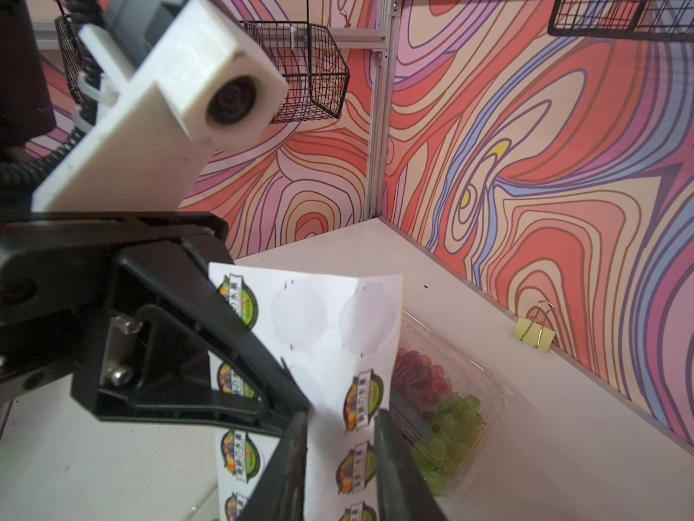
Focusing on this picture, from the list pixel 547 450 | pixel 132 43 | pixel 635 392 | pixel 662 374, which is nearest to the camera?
pixel 132 43

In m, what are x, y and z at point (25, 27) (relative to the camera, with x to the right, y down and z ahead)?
(-0.130, -0.088, 0.116)

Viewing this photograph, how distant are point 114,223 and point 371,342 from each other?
0.10m

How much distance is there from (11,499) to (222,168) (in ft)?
1.69

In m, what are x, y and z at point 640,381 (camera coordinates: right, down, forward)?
(0.407, 0.157, 0.410)

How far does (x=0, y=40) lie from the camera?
11.1cm

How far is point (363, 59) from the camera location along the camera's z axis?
63.8 centimetres

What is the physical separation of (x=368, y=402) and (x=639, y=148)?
1.532ft

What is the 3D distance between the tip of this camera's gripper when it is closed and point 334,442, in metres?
0.01

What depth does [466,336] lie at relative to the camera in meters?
0.48

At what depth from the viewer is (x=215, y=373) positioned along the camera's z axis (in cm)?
11.4

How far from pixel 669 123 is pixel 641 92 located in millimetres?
46

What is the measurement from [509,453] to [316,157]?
2.028ft

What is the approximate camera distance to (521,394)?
40.8 centimetres

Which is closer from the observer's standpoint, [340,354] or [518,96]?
[340,354]

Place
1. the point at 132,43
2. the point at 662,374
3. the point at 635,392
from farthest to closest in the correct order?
1. the point at 635,392
2. the point at 662,374
3. the point at 132,43

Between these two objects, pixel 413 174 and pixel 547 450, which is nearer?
pixel 547 450

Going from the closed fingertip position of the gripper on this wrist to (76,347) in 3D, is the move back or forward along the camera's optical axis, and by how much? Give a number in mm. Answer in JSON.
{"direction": "forward", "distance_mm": 18}

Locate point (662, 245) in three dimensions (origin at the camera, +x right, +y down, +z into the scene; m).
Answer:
(0.384, -0.016, 0.360)

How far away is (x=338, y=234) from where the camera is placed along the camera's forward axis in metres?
0.73

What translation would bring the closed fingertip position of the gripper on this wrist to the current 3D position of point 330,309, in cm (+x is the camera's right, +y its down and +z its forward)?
(-0.5, -3.6, 0.0)

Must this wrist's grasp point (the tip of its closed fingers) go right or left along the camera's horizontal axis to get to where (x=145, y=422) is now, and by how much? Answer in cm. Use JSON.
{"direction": "left", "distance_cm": 7.7}

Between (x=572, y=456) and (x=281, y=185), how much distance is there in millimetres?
656

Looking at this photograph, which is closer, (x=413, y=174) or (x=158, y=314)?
(x=158, y=314)

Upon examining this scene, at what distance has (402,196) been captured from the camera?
74.6 centimetres

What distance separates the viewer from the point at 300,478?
77 millimetres

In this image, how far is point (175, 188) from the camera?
0.424ft
